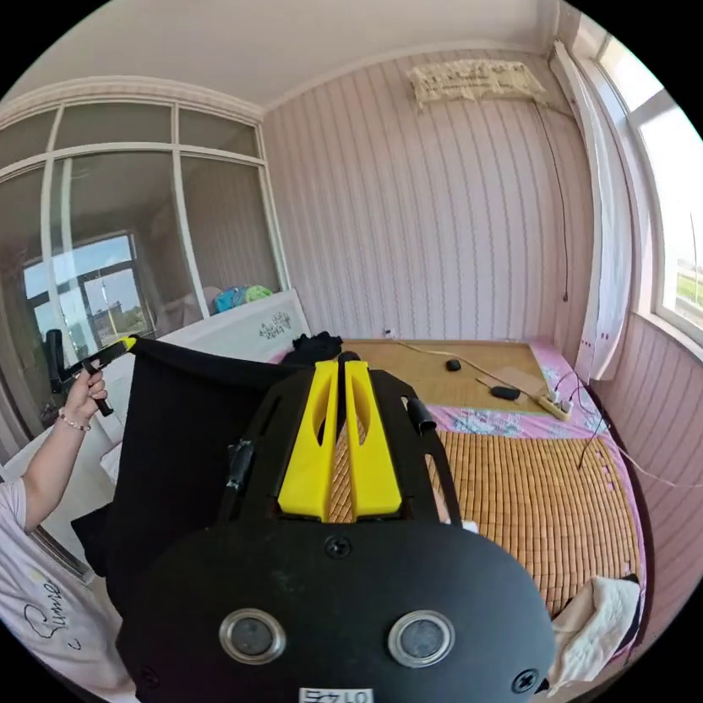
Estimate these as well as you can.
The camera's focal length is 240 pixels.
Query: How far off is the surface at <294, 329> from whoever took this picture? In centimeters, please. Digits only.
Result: 248.2
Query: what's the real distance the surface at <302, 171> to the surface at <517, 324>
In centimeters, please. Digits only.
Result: 245.3
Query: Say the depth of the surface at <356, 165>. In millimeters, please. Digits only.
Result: 1736
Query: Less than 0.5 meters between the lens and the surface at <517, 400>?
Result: no
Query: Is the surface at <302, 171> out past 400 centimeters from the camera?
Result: no
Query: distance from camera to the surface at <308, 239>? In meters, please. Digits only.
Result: 2.197
